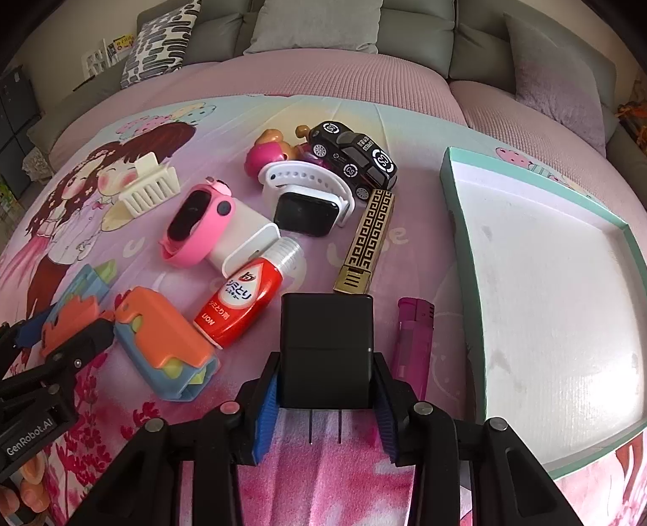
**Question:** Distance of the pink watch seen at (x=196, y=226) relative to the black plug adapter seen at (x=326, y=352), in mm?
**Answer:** Approximately 93mm.

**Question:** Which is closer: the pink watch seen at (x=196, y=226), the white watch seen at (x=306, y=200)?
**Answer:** I'd say the pink watch.

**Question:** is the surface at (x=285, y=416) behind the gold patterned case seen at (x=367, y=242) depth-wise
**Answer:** no

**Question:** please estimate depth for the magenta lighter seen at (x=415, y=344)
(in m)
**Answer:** I'd say 0.117m.

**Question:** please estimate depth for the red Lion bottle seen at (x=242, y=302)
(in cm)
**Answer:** I'd say 12.6cm.

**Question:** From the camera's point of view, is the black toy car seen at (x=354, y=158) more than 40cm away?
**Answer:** no

